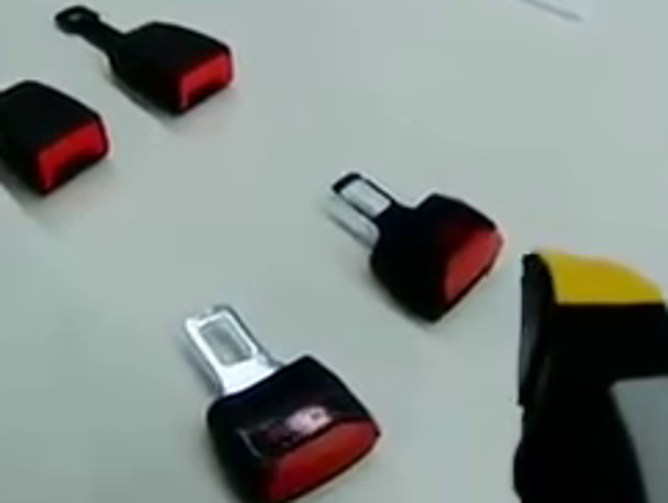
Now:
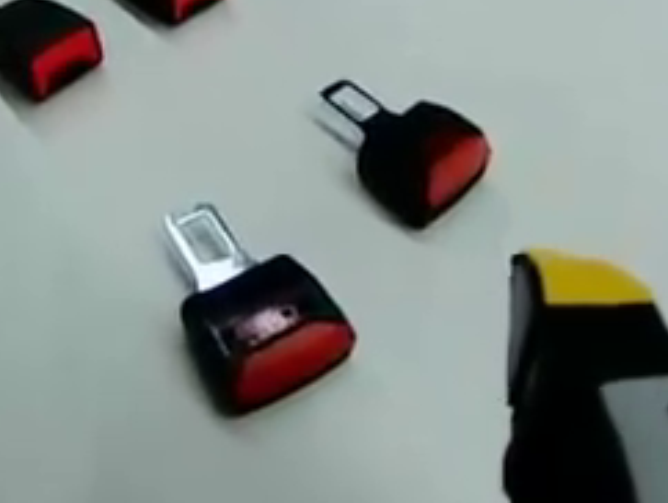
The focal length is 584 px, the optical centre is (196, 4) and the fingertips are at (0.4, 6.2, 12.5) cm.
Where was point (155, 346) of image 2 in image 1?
[181, 449]
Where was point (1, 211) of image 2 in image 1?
[11, 308]
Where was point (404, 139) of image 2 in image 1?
[418, 234]
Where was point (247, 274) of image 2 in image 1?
[273, 377]
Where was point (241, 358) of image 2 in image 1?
[272, 459]
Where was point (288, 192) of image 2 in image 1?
[302, 288]
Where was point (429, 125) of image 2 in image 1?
[442, 219]
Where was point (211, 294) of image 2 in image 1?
[237, 397]
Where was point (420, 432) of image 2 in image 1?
out of view
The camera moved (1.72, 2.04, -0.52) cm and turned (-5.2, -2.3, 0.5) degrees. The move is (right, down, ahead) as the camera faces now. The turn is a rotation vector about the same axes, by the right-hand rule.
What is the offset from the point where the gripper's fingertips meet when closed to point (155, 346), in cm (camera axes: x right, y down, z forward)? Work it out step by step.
In image 1: (181, 449)
Lens distortion: noticeable, but triangulation still works here
Without the rotation = (181, 449) rotated by (5.2, 2.3, -0.5) degrees = (208, 370)
Shift in x = 208 - 155 = 53 px
Pixels from centre = 208 - 196 = 12 px
Depth = (focal length × move right - pixels from centre × move ahead) / shift = (584 × 1.72 - 12 × (-0.52)) / 53 = (1004.48 - (-6.24)) / 53 = 1010.72 / 53 = 19.1 cm
Right of the camera ≈ -1.5 cm
Down from the camera ≈ 12.8 cm
Offset = (right, down, depth) - fingertips = (-1.5, 12.8, 19.1) - (0.4, 6.2, 12.5) = (-1.9, 6.6, 6.6) cm
If I closed now, would that point be between the fingertips? no
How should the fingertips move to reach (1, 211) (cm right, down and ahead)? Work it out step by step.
In image 1: (11, 308)
Lens distortion: too large to triangulate
Depth ≈ 24.4 cm
Right of the camera ≈ -8.9 cm
Down from the camera ≈ 9.4 cm
Offset = (right, down, depth) - fingertips = (-8.9, 9.4, 24.4) - (0.4, 6.2, 12.5) = (-9.3, 3.2, 11.9) cm
If I closed now, would that point be between the fingertips? no
